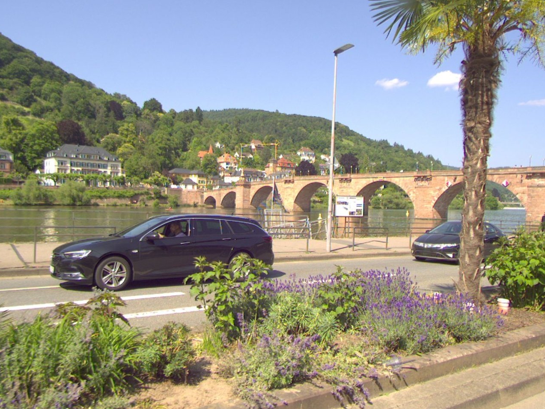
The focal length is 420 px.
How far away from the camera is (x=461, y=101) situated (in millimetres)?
5277

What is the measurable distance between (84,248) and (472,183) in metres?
6.37

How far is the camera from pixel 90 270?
7.52 m

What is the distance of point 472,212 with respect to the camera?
5.18 metres

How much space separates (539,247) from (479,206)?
1.27 m

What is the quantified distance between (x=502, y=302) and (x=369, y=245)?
1228cm

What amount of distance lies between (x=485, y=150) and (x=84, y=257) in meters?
6.58

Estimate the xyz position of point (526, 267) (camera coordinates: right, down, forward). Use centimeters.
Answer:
(323, 78, 566)

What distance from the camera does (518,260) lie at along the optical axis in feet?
19.0

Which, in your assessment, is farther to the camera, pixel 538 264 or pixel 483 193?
pixel 538 264

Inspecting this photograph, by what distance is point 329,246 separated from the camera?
1642cm

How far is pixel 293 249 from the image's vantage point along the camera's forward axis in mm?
14812

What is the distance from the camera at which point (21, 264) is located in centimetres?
946

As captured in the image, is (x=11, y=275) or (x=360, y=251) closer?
(x=11, y=275)

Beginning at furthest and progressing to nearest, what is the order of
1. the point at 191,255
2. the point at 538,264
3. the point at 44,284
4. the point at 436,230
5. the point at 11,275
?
the point at 436,230 > the point at 11,275 > the point at 44,284 > the point at 538,264 > the point at 191,255

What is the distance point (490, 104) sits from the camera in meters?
5.12

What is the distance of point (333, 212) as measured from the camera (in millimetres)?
21540

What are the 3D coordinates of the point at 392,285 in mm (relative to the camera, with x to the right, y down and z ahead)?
(1406, 920, 5100)

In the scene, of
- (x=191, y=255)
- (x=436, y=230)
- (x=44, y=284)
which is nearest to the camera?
(x=191, y=255)

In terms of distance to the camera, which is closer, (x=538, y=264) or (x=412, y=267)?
(x=538, y=264)

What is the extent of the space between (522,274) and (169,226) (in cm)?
683

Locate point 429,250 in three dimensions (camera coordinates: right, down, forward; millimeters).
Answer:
(5255, 1508, 14699)

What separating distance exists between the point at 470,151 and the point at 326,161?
10840 mm
